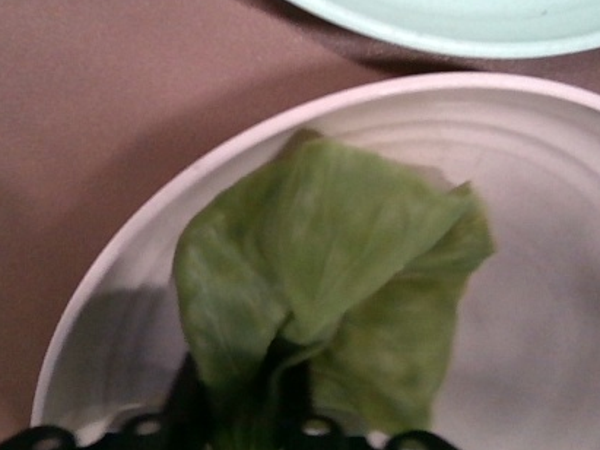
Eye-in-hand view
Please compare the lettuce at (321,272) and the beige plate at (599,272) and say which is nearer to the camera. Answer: lettuce
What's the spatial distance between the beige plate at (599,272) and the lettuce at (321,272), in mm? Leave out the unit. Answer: 86
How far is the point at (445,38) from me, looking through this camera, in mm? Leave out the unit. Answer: 114
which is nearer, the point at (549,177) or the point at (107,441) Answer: point at (107,441)
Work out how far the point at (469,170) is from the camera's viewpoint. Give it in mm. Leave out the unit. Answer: 144
